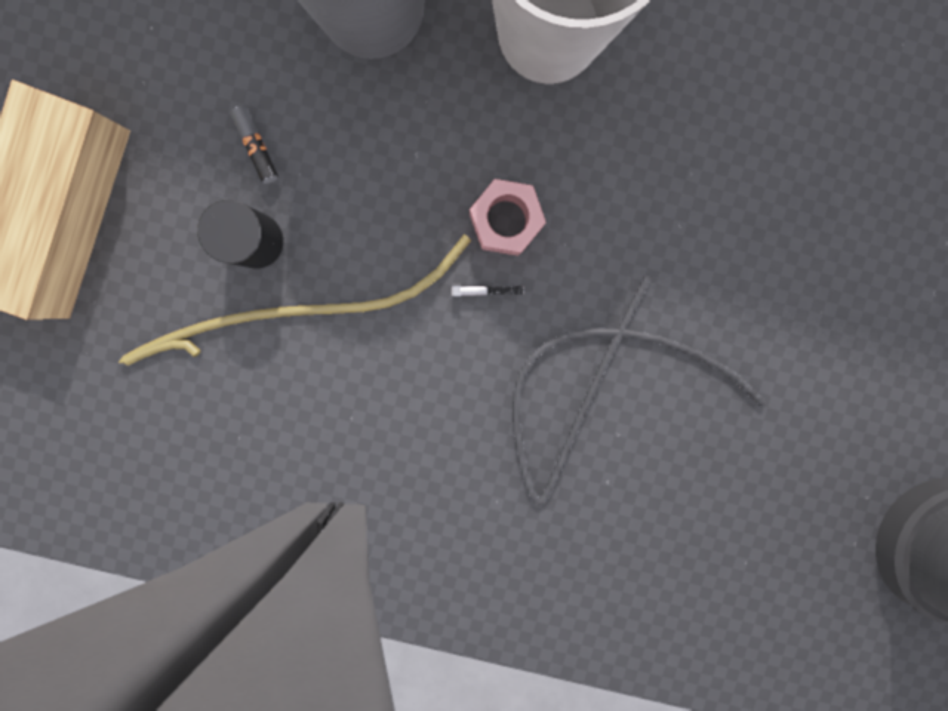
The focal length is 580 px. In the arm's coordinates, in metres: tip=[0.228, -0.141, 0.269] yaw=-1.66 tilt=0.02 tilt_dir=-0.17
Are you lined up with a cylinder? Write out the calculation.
Cylinder: at (239, 234)
Spot straight below the gripper: (407, 406)
Error right in the picture ≈ -0.092 m
Error up in the picture ≈ 0.096 m
Picture right, in the arm's axes = (cos(yaw), sin(yaw)) = (cos(-1.66), sin(-1.66)) = (-0.089, -0.996)
Picture up, in the arm's axes = (-sin(yaw), cos(yaw)) = (0.996, -0.089)
Move = error right * picture right + error up * picture up = -0.092 * (-0.089, -0.996) + 0.096 * (0.996, -0.089) = (0.104, 0.083) m
Target = tip + move = (0.228, -0.141) + (0.104, 0.083) = (0.332, -0.058) m
Distance to move = sqrt(0.104^2 + 0.083^2) = 0.133 m
Lined up (within 0.02 m)? 0.133 >= 0.02, so no
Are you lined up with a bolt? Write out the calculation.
Bolt: at (483, 291)
Spot straight below the gripper: (407, 406)
Error right in the picture ≈ 0.044 m
Error up in the picture ≈ 0.074 m
Picture right, in the arm's axes = (cos(yaw), sin(yaw)) = (cos(-1.66), sin(-1.66)) = (-0.089, -0.996)
Picture up, in the arm's axes = (-sin(yaw), cos(yaw)) = (0.996, -0.089)
Move = error right * picture right + error up * picture up = 0.044 * (-0.089, -0.996) + 0.074 * (0.996, -0.089) = (0.070, -0.050) m
Target = tip + move = (0.228, -0.141) + (0.070, -0.050) = (0.298, -0.191) m
Distance to move = sqrt(0.070^2 + (-0.050)^2) = 0.086 m
Lined up (within 0.02 m)? 0.086 >= 0.02, so no
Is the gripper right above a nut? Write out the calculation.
Nut: at (513, 196)
Spot straight below the gripper: (407, 406)
Error right in the picture ≈ 0.058 m
Error up in the picture ≈ 0.130 m
Picture right, in the arm's axes = (cos(yaw), sin(yaw)) = (cos(-1.66), sin(-1.66)) = (-0.089, -0.996)
Picture up, in the arm's axes = (-sin(yaw), cos(yaw)) = (0.996, -0.089)
Move = error right * picture right + error up * picture up = 0.058 * (-0.089, -0.996) + 0.130 * (0.996, -0.089) = (0.124, -0.069) m
Target = tip + move = (0.228, -0.141) + (0.124, -0.069) = (0.352, -0.210) m
Distance to move = sqrt(0.124^2 + (-0.069)^2) = 0.142 m
Lined up (within 0.02 m)? 0.142 >= 0.02, so no
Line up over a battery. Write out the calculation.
Battery: at (254, 144)
Spot straight below the gripper: (407, 406)
Error right in the picture ≈ -0.096 m
Error up in the picture ≈ 0.152 m
Picture right, in the arm's axes = (cos(yaw), sin(yaw)) = (cos(-1.66), sin(-1.66)) = (-0.089, -0.996)
Picture up, in the arm's axes = (-sin(yaw), cos(yaw)) = (0.996, -0.089)
Move = error right * picture right + error up * picture up = -0.096 * (-0.089, -0.996) + 0.152 * (0.996, -0.089) = (0.160, 0.082) m
Target = tip + move = (0.228, -0.141) + (0.160, 0.082) = (0.388, -0.059) m
Distance to move = sqrt(0.160^2 + 0.082^2) = 0.180 m
Lined up to begin with (within 0.02 m)? 0.180 >= 0.02, so no
